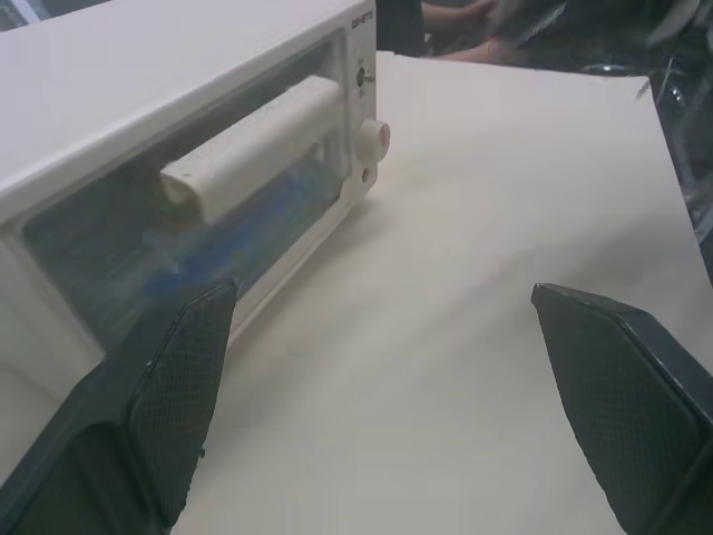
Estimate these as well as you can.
What is the distance between the camera and the toaster oven at [167, 133]? A rough figure will do. Answer in a sentence.
In camera coordinates, the toaster oven at [167, 133] has a depth of 19 cm.
Less than 70 cm from the camera: is that where the spot at pixel [491, 272] is?
Yes.
is the spot at pixel [710, 287] closer than 14 cm to the camera
No.
Out of the spot at pixel [221, 359] and the spot at pixel [256, 297], which one is the farther away? Answer in a sentence.
Out of the spot at pixel [221, 359] and the spot at pixel [256, 297], the one further from the camera is the spot at pixel [256, 297].
Is the spot at pixel [623, 465] out past 20 cm from the camera?
No.
The spot at pixel [432, 275] is how far from the camera? A rough figure will do. Answer in a sentence.
From the lens, the spot at pixel [432, 275] is about 36 cm away.
